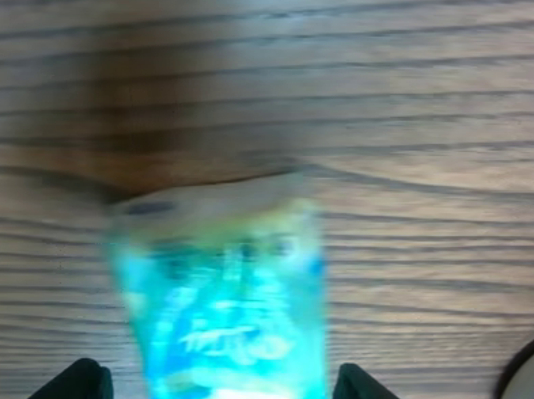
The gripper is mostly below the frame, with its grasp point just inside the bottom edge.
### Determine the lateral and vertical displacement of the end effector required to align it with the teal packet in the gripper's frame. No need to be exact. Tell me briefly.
I'd say 0 mm to the right and 23 mm up.

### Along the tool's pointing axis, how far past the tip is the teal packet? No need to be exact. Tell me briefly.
Close to 20 mm.

